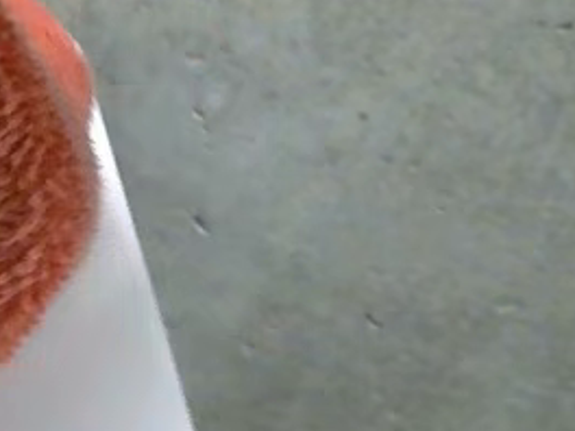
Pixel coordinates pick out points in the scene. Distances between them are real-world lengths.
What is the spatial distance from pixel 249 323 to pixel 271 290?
31 mm

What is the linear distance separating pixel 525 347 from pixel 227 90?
352 millimetres

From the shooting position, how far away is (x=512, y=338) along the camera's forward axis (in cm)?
72.9

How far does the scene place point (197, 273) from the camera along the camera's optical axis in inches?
24.02

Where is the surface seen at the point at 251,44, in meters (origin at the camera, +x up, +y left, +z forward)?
(0.108, 0.023, 0.540)

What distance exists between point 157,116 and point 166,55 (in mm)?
41

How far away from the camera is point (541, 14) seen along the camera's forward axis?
592 millimetres

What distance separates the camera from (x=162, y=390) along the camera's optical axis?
0.194 metres

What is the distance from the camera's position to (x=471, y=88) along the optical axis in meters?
0.603

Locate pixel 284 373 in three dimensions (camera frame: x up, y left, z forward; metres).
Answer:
(-0.121, 0.004, 0.679)

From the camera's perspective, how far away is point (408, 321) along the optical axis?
68.8cm

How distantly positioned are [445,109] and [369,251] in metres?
0.117

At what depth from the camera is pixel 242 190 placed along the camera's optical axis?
0.588 m

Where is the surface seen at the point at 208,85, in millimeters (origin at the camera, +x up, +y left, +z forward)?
(83, 51, 544)

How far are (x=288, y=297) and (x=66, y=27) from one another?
26.1 cm

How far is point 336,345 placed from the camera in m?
0.679

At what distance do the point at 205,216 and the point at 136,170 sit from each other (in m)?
0.062

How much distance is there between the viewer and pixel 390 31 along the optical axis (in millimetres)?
564
